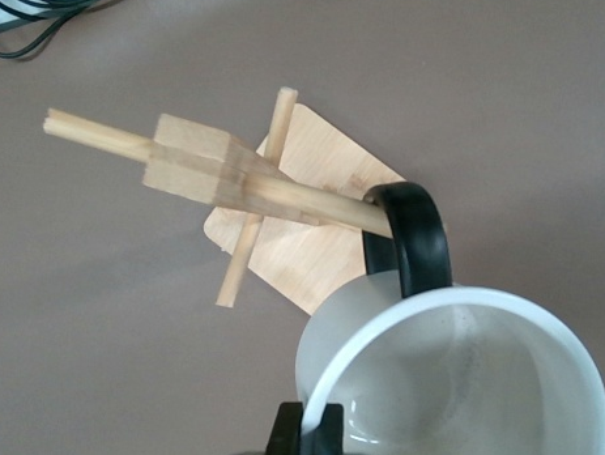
How far is pixel <128, 438> beyond the cup near <468, 411> as seen from the camera? Use a full sentence. Answer: From the camera, pixel <128, 438> is more distant than the cup near <468, 411> by 319 mm.
does pixel <217, 285> sit further than 1000 mm away from the lens Answer: No
Does pixel <252, 135> sit beyond the 240 mm mark from the camera? Answer: Yes
Estimate depth: pixel <139, 174>. Use a full sentence. Answer: Looking through the camera, pixel <139, 174> is about 537 mm away.
I want to know how far pixel <217, 285> is from pixel <541, 39>. Use a full sentence. Answer: The estimated distance from pixel <541, 39> to pixel <217, 285> is 401 mm.
Work out how far pixel <26, 16> is from the camera's viewpoint. Use a full sentence. Answer: The range from the camera to pixel <26, 16> is 547 mm.
Work out how far pixel <515, 105> is from the camera's viewpoint. Use a full sentence. Answer: Measured from the camera, pixel <515, 105> is 484 mm away.
